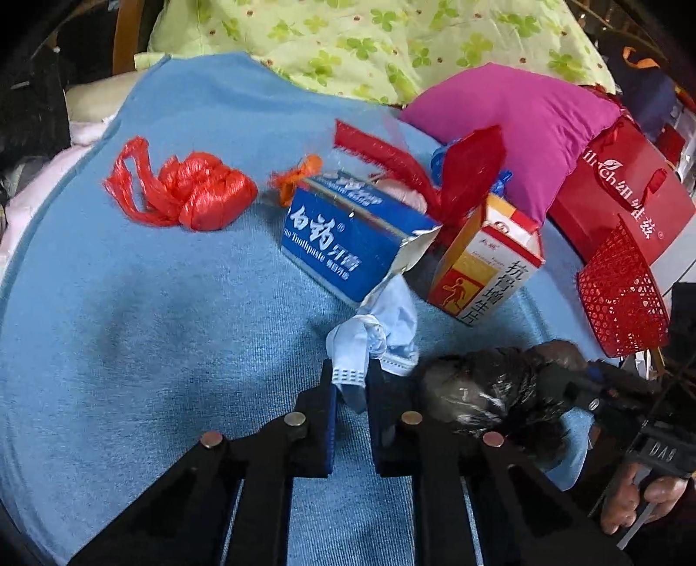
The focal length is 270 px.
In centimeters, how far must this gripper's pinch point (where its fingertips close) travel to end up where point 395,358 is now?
2.6

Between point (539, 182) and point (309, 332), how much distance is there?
424mm

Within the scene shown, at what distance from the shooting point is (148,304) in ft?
0.430

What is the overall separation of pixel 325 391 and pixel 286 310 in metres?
0.072

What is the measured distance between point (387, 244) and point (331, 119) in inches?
13.57

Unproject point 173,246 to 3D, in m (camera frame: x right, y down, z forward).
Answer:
(-0.124, -0.038, 0.159)

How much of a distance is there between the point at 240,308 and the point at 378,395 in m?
0.097

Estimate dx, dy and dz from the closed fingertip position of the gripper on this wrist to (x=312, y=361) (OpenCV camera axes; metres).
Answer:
(-0.018, 0.000, 0.013)

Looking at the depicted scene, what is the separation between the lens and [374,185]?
0.170 metres

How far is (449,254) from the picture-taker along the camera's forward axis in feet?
0.577

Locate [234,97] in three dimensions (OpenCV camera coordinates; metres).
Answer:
(-0.191, -0.341, 0.328)

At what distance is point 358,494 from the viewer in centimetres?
10.7

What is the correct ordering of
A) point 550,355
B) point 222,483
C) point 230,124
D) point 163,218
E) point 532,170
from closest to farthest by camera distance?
point 222,483
point 550,355
point 163,218
point 230,124
point 532,170

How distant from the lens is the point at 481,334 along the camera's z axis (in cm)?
18.9

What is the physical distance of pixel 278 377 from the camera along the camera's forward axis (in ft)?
0.435

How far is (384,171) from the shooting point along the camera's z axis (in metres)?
0.161

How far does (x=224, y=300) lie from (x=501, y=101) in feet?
1.717

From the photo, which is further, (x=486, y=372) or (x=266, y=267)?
(x=266, y=267)

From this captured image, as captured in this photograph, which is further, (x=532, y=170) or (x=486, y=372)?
(x=532, y=170)

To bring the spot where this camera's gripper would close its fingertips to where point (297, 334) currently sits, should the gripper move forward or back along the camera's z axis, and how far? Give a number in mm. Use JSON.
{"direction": "forward", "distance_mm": 20}

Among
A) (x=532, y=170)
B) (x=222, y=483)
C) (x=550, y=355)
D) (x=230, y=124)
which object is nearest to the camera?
(x=222, y=483)

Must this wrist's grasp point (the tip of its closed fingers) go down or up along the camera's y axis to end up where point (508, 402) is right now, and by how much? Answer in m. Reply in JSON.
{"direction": "down", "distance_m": 0.019}

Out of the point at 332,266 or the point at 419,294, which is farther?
the point at 419,294

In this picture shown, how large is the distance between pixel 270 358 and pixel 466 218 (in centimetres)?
16.5

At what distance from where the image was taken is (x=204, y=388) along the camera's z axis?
117 millimetres

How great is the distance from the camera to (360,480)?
11.1cm

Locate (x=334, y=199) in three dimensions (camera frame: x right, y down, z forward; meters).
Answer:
(-0.007, -0.059, 0.151)
